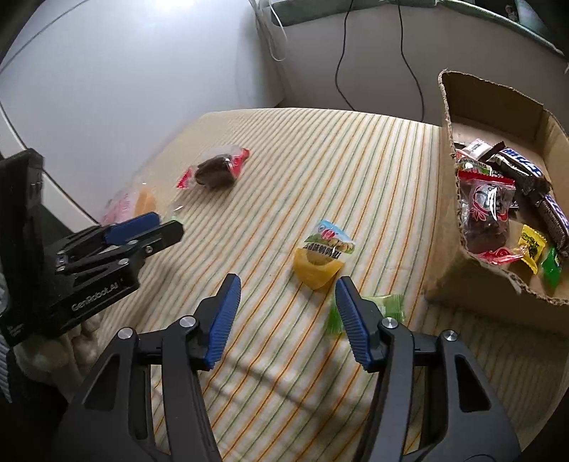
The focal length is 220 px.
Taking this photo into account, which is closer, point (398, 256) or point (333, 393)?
point (333, 393)

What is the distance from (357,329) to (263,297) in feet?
0.26

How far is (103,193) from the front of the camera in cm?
29.1

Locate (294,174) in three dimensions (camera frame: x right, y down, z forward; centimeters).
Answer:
(0.8, -4.8, 20.5)

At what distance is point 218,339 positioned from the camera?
0.08 m

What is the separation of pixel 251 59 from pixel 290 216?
0.53m

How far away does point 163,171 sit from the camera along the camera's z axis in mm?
296

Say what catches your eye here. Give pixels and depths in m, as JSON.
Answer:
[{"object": "yellow plastic jelly cup", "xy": [320, 269], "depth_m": 0.129}]

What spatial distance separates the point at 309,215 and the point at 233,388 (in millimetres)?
139

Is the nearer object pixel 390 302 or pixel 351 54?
pixel 390 302

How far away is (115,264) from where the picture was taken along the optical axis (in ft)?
0.32

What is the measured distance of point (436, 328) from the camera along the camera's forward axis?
0.10 metres

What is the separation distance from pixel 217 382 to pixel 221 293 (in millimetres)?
75

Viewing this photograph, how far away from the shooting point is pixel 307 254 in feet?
0.45

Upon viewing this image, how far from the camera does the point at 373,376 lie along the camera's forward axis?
9.5 cm

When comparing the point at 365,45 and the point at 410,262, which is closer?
the point at 410,262

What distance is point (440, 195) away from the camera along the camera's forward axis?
147mm

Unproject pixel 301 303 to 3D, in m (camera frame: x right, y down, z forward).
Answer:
(0.010, 0.051, 0.135)
